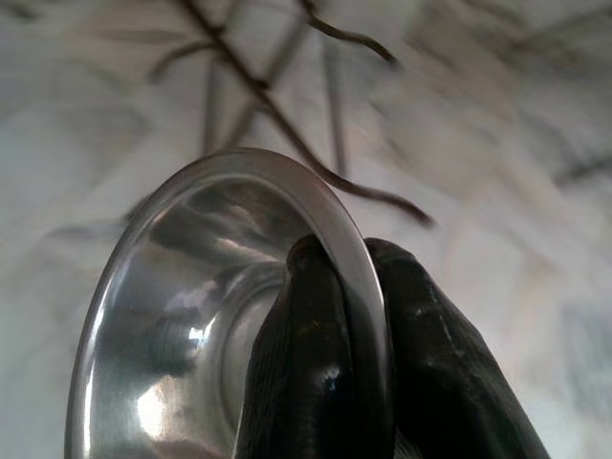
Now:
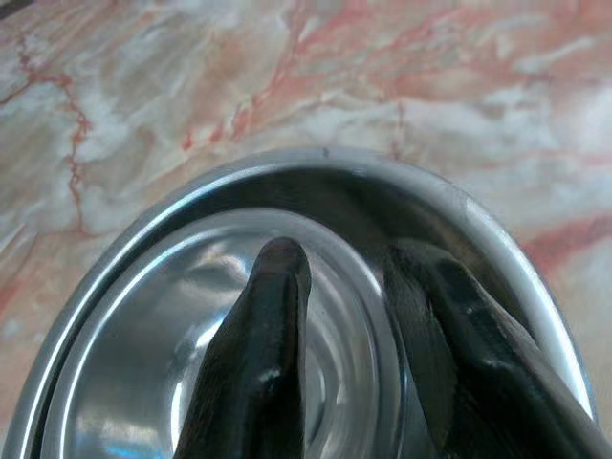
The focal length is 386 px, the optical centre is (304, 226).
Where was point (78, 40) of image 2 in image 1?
out of view
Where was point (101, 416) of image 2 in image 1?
out of view
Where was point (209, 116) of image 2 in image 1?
out of view
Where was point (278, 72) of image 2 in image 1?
out of view
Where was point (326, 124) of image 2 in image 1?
out of view
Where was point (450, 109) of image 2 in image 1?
out of view
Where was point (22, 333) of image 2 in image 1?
out of view
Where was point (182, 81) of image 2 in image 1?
out of view
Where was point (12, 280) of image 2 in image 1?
out of view
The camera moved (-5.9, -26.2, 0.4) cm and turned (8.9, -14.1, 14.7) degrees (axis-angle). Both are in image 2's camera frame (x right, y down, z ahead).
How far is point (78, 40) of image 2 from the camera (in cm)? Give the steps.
Same point in image 1: out of view, so can't triangulate
Estimated depth ≈ 48.0 cm
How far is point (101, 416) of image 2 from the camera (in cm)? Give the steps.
Same point in image 1: out of view, so can't triangulate
Estimated depth ≈ 13.3 cm
